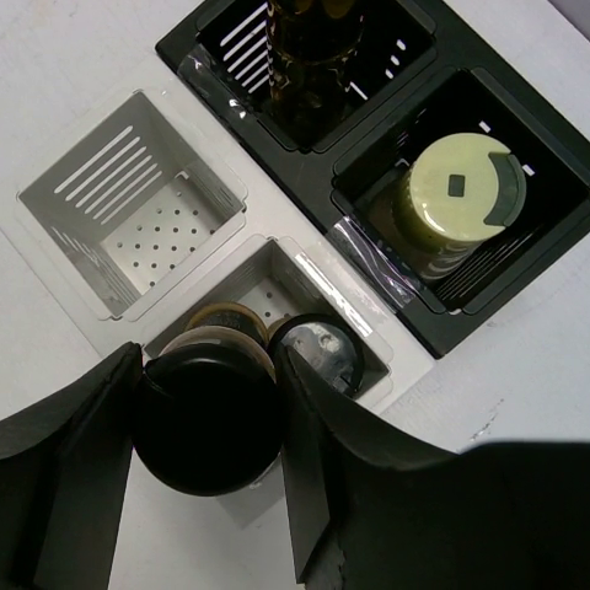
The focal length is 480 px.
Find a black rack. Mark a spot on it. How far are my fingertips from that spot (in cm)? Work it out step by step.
Where the fingertips would meet: at (209, 356), depth ≈ 14.9 cm
Black rack: at (428, 76), depth ≈ 20.4 cm
Forward = object depth - fingertip depth = 20.4 - 14.9 = 5.5 cm
Right of the fingertips ≈ 9.1 cm
Down from the fingertips ≈ -11.3 cm
Distance = sqrt(forward^2 + right^2 + down^2) = sqrt(5.5^2 + 9.1^2 + (-11.3)^2) = 15.5 cm
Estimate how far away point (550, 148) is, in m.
0.197
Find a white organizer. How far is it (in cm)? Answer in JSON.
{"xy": [146, 218], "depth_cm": 31.9}
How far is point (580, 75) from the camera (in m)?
0.324
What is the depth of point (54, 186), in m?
0.230
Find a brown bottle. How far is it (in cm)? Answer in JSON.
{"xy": [312, 33], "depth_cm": 18.6}
